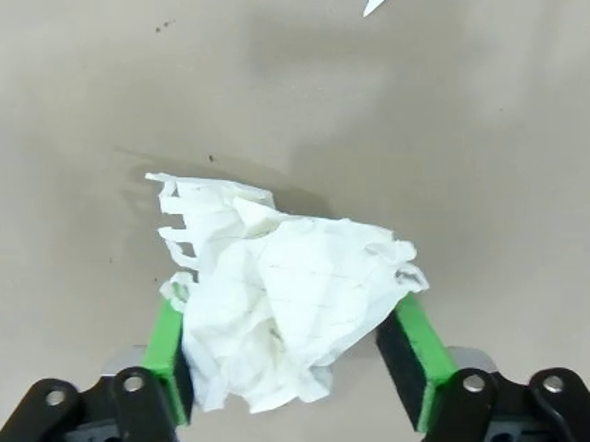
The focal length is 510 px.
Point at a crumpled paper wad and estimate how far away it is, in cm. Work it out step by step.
Location: (285, 311)
Edge pixels: (164, 298), (420, 271)
Size in the image = √((420 − 164)² + (298 − 271)²) = 257 px
Physical size ≈ 6.5 cm
Distance from the camera = focal length × physical size / size in the image = 510 × 6.5 / 257 = 12.9 cm
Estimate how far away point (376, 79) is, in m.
0.126
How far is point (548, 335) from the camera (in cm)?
15.0
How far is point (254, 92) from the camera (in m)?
0.129
